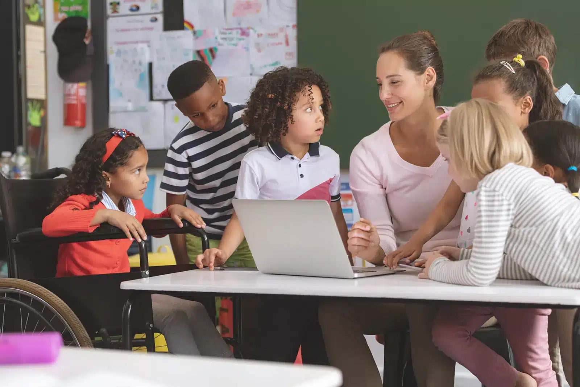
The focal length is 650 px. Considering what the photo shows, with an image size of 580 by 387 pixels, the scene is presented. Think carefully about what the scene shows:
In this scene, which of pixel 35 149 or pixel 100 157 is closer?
pixel 100 157

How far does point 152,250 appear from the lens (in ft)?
11.7

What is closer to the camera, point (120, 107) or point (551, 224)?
point (551, 224)

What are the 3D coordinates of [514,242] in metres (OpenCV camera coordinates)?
(0.45, 0.10, 1.31)

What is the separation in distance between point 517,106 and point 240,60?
185cm

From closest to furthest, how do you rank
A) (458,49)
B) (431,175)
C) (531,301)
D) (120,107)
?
(531,301) < (431,175) < (458,49) < (120,107)

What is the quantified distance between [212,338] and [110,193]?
24.8 inches

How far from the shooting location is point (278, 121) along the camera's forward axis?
2.08m

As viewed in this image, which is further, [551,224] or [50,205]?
[50,205]

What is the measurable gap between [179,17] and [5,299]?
2205mm

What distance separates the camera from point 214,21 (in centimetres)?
344

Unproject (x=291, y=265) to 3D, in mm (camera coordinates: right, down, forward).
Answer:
(3, 168, 1519)

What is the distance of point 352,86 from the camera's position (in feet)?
10.3

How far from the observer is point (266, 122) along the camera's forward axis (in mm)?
2092

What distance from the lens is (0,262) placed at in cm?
350

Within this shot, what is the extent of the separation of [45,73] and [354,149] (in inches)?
96.1

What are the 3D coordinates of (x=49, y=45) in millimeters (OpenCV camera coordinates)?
(-1387, -853, 3738)

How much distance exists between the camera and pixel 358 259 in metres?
3.18

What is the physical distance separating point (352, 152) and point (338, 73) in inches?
49.8

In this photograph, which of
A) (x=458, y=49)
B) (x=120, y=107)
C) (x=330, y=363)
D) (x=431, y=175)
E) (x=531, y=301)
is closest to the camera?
(x=531, y=301)

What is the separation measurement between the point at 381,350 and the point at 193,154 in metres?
1.38

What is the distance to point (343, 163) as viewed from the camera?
315 cm

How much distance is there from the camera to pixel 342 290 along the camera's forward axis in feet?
4.07
